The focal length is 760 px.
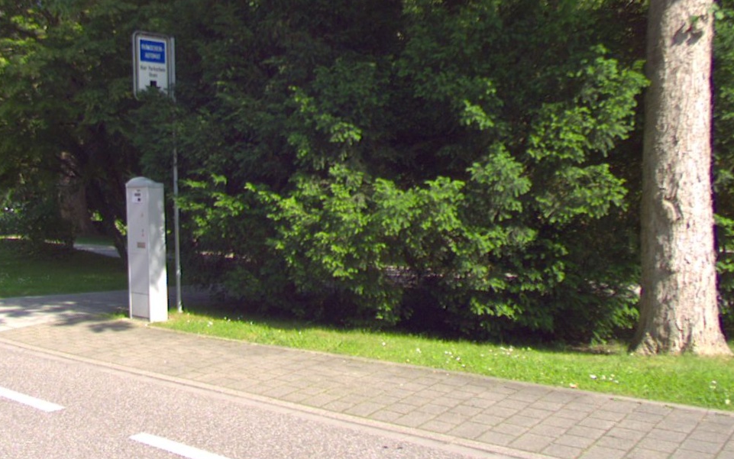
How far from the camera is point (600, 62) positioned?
744 cm

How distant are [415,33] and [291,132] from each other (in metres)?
1.74

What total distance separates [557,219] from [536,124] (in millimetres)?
947

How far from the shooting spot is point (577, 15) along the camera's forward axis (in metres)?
7.50

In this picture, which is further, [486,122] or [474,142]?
[474,142]

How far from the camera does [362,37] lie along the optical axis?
10151mm

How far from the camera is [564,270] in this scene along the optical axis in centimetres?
866

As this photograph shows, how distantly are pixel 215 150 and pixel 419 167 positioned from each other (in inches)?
97.5

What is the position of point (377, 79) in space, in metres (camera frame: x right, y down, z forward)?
(0.11, -1.78, 9.31)

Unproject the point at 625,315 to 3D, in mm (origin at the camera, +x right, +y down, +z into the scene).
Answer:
(2772, 901, 8994)

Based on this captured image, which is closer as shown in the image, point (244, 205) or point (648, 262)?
point (648, 262)

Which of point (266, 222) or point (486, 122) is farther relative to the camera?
point (266, 222)

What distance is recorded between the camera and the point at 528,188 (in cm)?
759

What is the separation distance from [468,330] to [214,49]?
509 centimetres

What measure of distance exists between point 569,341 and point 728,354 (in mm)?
1897

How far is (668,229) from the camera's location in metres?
7.61

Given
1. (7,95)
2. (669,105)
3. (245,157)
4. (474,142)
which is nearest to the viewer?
(669,105)

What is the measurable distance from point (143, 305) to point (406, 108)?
5112 millimetres

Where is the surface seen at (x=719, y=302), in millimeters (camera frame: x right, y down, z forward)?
(3144, 631, 7621)

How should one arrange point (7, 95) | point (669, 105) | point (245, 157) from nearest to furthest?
point (669, 105)
point (245, 157)
point (7, 95)

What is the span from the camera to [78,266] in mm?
20953

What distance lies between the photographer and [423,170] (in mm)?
9532

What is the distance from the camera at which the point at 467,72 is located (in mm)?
8097
